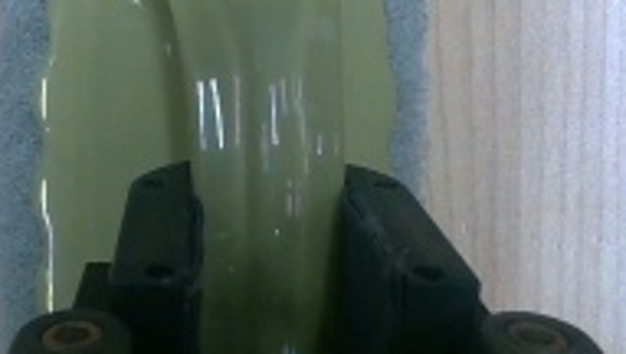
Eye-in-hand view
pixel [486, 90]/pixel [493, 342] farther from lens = Pixel [486, 90].
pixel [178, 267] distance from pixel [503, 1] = 14 centimeters.
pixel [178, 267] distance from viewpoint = 8 centimeters.
